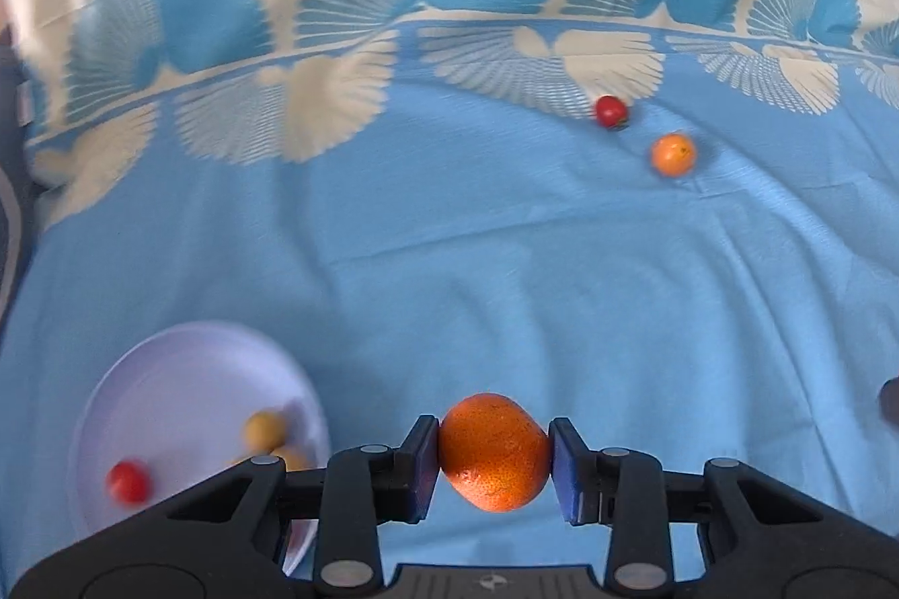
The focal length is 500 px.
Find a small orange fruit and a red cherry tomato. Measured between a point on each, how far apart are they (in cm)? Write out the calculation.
Small orange fruit: at (494, 451), depth: about 12.4 cm
Red cherry tomato: at (128, 478), depth: about 23.2 cm
Difference in the image plane: about 23.6 cm
Depth difference = 23.2 - 12.4 = 10.8 cm
Straight-line distance = sqrt(difference in the image plane^2 + depth difference^2) = sqrt(23.6^2 + 10.8^2) = 26.0 cm
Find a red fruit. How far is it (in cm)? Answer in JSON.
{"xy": [610, 111], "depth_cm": 40.8}
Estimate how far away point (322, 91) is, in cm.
42.0
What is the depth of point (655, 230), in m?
0.370
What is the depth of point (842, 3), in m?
0.518
